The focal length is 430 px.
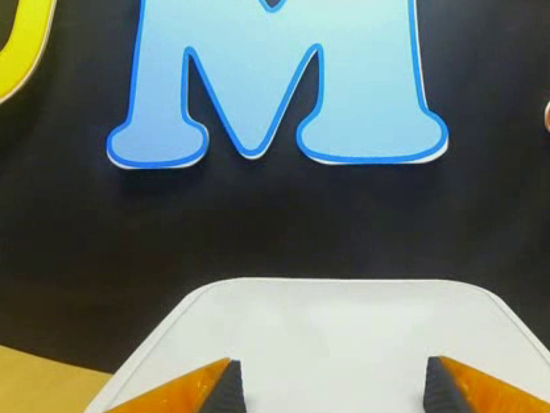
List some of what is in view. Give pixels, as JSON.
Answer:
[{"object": "bin lid", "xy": [330, 349]}]

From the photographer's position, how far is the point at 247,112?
1.315 ft

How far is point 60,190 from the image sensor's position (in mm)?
472

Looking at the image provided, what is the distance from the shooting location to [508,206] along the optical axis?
420 millimetres

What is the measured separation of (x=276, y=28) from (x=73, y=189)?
31.3 centimetres

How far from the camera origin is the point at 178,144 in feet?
1.37

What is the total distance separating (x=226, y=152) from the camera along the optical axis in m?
0.42

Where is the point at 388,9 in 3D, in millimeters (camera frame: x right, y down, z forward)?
(108, -223, 367)

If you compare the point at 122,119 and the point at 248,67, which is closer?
the point at 248,67

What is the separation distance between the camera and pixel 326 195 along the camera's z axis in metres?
0.42

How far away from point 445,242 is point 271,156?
0.22 metres

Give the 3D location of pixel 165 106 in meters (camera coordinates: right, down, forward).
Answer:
(-0.116, -0.115, 0.415)

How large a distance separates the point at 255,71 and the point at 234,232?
190 millimetres

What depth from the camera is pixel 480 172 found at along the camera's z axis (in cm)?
40.9

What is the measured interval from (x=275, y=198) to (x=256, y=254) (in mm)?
73

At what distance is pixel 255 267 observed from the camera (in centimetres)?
45.6

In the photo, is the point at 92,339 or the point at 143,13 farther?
the point at 92,339

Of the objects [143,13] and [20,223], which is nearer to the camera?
[143,13]
